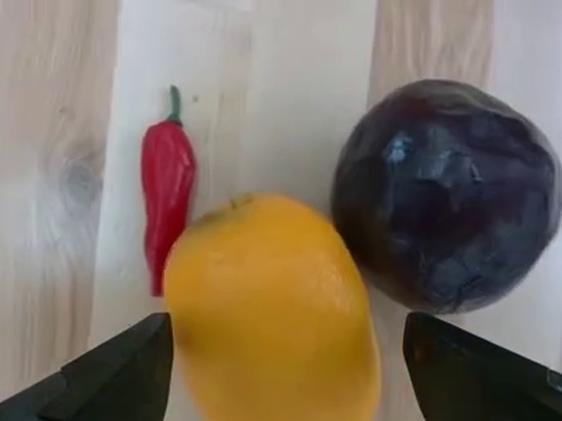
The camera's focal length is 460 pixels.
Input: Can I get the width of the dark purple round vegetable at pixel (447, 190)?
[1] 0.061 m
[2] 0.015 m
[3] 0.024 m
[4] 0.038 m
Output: [1]
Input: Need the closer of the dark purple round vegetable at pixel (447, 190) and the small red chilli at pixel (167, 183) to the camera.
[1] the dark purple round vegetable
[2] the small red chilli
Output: [1]
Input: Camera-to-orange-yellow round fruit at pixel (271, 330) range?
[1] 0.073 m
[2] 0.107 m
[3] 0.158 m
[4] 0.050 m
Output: [2]
